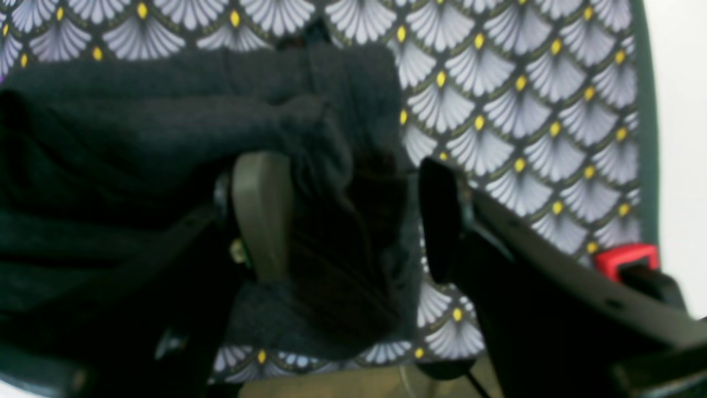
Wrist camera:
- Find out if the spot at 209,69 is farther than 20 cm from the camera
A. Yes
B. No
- B.
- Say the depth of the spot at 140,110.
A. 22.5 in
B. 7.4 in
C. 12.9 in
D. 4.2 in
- D.
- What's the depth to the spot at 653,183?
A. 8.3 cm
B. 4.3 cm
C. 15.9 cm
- C.
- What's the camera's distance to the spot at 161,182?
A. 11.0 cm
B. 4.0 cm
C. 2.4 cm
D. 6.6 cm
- A.
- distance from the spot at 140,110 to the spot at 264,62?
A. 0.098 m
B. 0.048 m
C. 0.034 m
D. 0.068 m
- B.
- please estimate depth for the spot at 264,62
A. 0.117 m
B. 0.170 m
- A.
